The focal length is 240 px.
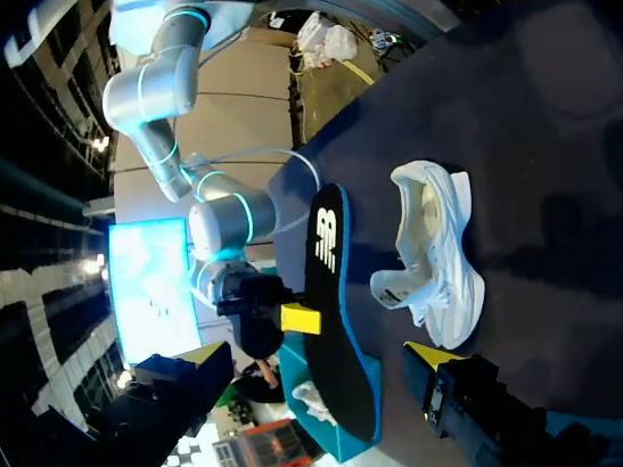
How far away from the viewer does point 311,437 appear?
7.494 ft

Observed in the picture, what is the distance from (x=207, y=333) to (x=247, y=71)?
108.38 inches

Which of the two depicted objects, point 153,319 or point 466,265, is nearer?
point 466,265

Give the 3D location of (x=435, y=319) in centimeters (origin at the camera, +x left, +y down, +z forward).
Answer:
(-18.5, 12.5, 30.8)

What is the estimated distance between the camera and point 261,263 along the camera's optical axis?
6.299 feet

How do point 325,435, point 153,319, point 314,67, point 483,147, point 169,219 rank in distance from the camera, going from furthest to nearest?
point 314,67
point 169,219
point 153,319
point 325,435
point 483,147

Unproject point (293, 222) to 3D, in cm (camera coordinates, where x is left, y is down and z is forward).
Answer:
(6.8, -4.1, 90.3)

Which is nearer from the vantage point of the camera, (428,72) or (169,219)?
(428,72)

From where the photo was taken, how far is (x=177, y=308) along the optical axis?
1.473 m

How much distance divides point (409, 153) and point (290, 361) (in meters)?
0.744

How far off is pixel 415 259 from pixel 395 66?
40.6cm

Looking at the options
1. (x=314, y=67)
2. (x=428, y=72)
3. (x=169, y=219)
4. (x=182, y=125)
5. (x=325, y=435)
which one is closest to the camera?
(x=428, y=72)

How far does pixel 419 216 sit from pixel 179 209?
204.0cm

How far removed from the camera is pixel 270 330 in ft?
0.963

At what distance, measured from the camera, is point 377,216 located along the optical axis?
508mm

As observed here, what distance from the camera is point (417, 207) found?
13.68 inches

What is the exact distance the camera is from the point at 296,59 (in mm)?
2394

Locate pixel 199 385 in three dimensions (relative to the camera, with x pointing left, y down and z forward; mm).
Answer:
(43, 56, 70)

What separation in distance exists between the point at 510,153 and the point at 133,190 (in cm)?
233.8

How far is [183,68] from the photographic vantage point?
1.005 ft

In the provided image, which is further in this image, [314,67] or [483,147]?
[314,67]

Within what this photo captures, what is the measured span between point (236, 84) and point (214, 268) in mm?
2526

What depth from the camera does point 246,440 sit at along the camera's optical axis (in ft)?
6.880
